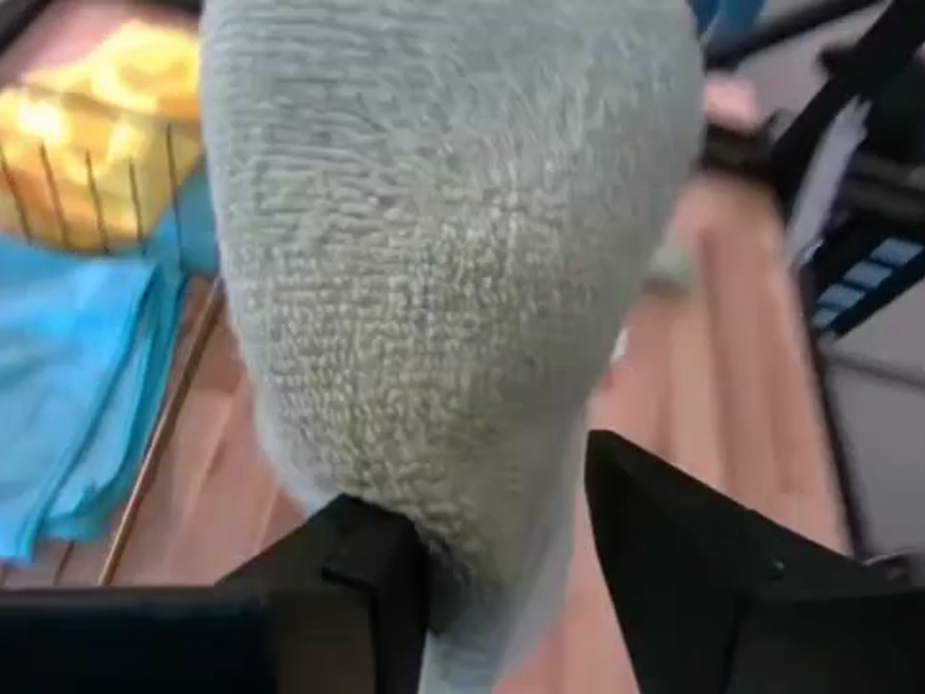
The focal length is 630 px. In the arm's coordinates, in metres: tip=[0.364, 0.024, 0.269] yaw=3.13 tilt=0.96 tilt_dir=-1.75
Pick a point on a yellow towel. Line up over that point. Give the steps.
Yellow towel: at (87, 133)
Going straight down, the gripper lands at: (367, 669)
Error right in the image: about -0.222 m
Error up in the image: about 0.309 m
Image right, in the arm's axes = (cos(yaw), sin(yaw)) = (cos(3.13), sin(3.13)) = (-1.000, 0.012)
Image up, in the arm's axes = (-sin(yaw), cos(yaw)) = (-0.012, -1.000)
Move = error right * image right + error up * image up = -0.222 * (-1.000, 0.012) + 0.309 * (-0.012, -1.000) = (0.218, -0.312) m
Target = tip + move = (0.364, 0.024) + (0.218, -0.312) = (0.582, -0.288) m
Distance to move = sqrt(0.218^2 + (-0.312)^2) = 0.381 m
Lined up before moving (within 0.02 m)? 0.381 >= 0.02, so no
